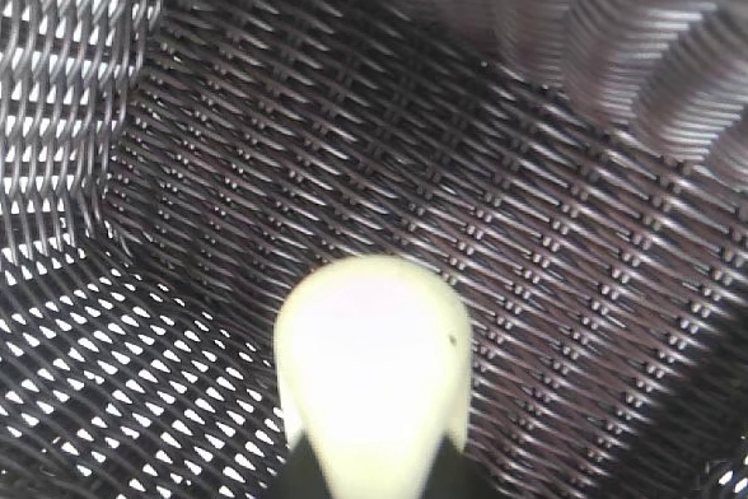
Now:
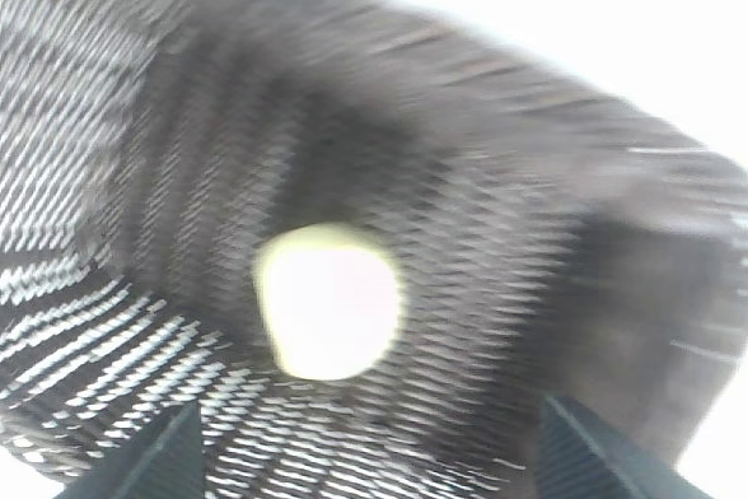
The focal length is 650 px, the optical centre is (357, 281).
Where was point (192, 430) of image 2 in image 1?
on the gripper
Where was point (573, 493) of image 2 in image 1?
on the gripper
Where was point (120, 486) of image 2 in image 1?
on the gripper
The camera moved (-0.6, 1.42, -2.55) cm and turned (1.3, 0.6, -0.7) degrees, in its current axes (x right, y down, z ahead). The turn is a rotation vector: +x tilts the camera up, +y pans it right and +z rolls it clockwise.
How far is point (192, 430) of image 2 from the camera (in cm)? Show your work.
Same point in image 1: it moves with the camera, so can't triangulate
Depth ≈ 11.3 cm
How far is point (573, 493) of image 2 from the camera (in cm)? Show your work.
Same point in image 1: it moves with the camera, so can't triangulate
Depth ≈ 10.4 cm
